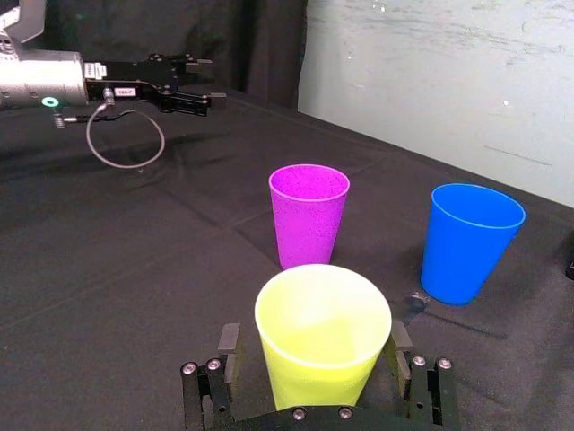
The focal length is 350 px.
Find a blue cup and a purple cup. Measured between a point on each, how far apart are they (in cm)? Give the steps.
Blue cup: at (468, 241), depth ≈ 24.1 cm
Purple cup: at (309, 215), depth ≈ 26.0 cm
Offset in the image plane ≈ 10.9 cm
Depth offset = 26.0 - 24.1 = 1.9 cm
Distance = √(offset in the image plane² + depth offset²) = √(10.9² + 1.9²) = 11.1 cm
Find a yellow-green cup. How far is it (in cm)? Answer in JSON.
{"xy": [323, 335], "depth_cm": 20.7}
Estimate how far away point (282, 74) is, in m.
0.902
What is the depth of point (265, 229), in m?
0.365
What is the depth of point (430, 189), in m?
0.448
